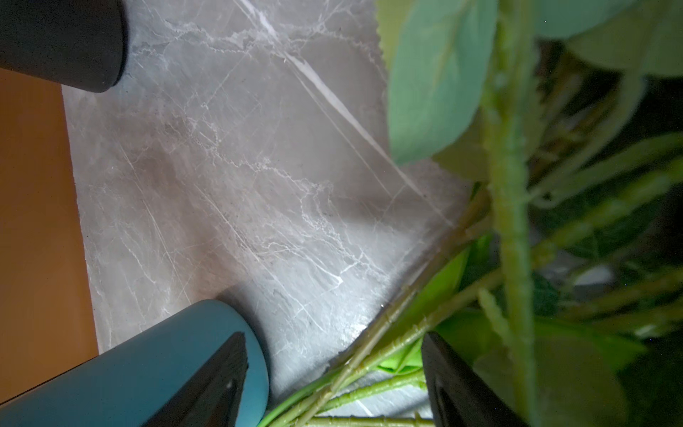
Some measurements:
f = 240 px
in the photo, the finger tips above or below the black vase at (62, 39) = below
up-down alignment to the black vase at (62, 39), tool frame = 4.6 in up
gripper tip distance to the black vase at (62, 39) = 12.1 in
